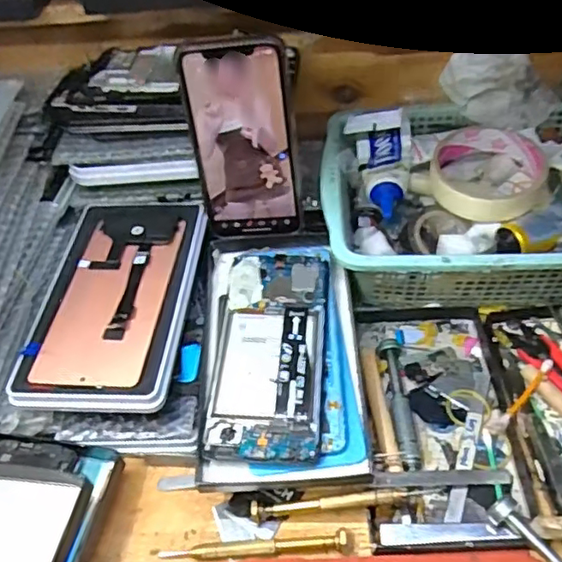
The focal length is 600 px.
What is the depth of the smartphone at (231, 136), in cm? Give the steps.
Opposite edges: (229, 40), (251, 234)
Actual span across the line of sight ≈ 14.3 cm
Span in the image = √((251 − 229)² + (234 − 40)²) = 195 px
Distance from the camera = focal length × actual span / span in the image = 600 × 14.3 / 195 = 44.0 cm
